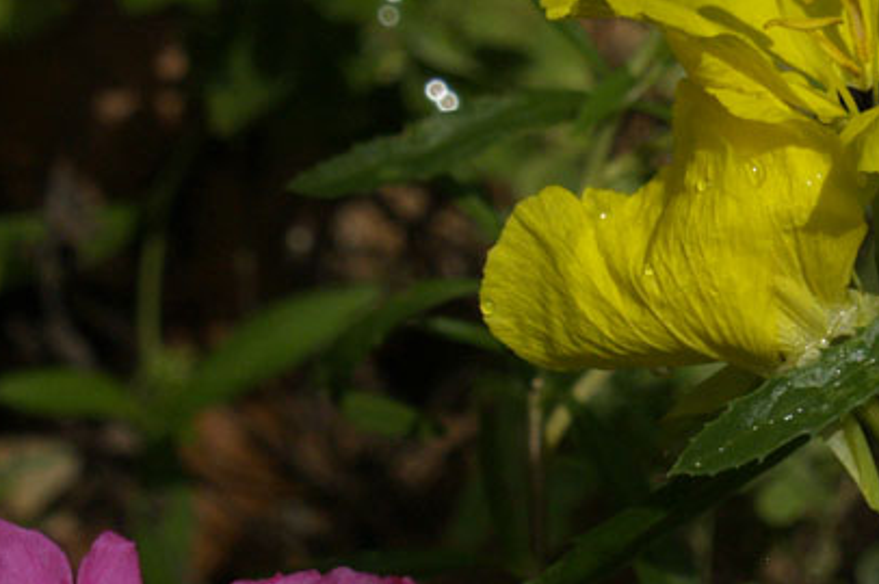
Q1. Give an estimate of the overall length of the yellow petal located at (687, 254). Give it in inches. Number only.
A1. 1.1

